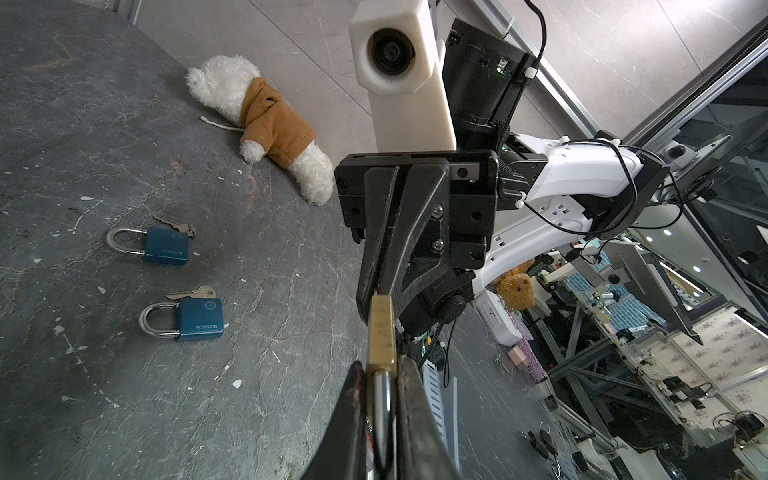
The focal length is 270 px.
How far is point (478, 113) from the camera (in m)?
0.213
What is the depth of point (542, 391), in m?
0.680
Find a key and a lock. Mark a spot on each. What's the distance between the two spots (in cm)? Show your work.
Key: at (204, 292), depth ≈ 28.0 cm
Lock: at (166, 245), depth ≈ 27.2 cm
Offset in the image plane ≈ 5.7 cm
Depth offset = 28.0 − 27.2 = 0.8 cm
Straight-line distance = √(offset in the image plane² + depth offset²) = √(5.7² + 0.8²) = 5.8 cm
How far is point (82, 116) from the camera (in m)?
0.320
